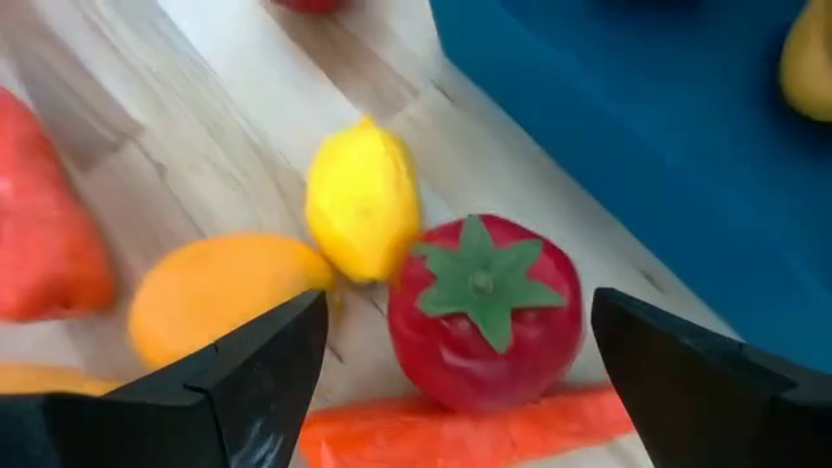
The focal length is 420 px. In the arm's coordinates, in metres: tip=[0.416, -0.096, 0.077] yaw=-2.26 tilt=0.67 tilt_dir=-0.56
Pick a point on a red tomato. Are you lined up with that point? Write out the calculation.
Red tomato: pixel (484, 310)
Where the gripper would land if lowered vertically: (464, 316)
Gap right in the picture ≈ 0.006 m
Gap up in the picture ≈ 0.001 m
Picture right, in the arm's axes = (cos(yaw), sin(yaw)) = (cos(-2.26), sin(-2.26)) = (-0.636, -0.772)
Picture up, in the arm's axes = (-sin(yaw), cos(yaw)) = (0.772, -0.636)
Move = gap right * picture right + gap up * picture up = 0.006 * (-0.636, -0.772) + 0.001 * (0.772, -0.636) = (-0.003, -0.005) m
New position = tip + move = (0.416, -0.096) + (-0.003, -0.005) = (0.413, -0.101) m
Distance to move = sqrt((-0.003)^2 + (-0.005)^2) = 0.006 m
Lined up (within 0.02 m)? 0.006 < 0.02, so yes
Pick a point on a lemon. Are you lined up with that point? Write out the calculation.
Lemon: pixel (362, 196)
Where the gripper would land if lowered vertically: (464, 316)
Gap right in the picture ≈ -0.037 m
Gap up in the picture ≈ 0.046 m
Picture right, in the arm's axes = (cos(yaw), sin(yaw)) = (cos(-2.26), sin(-2.26)) = (-0.636, -0.772)
Picture up, in the arm's axes = (-sin(yaw), cos(yaw)) = (0.772, -0.636)
Move = gap right * picture right + gap up * picture up = -0.037 * (-0.636, -0.772) + 0.046 * (0.772, -0.636) = (0.059, -0.001) m
New position = tip + move = (0.416, -0.096) + (0.059, -0.001) = (0.475, -0.097) m
Distance to move = sqrt(0.059^2 + (-0.001)^2) = 0.059 m
Lined up (within 0.02 m)? 0.059 >= 0.02, so no
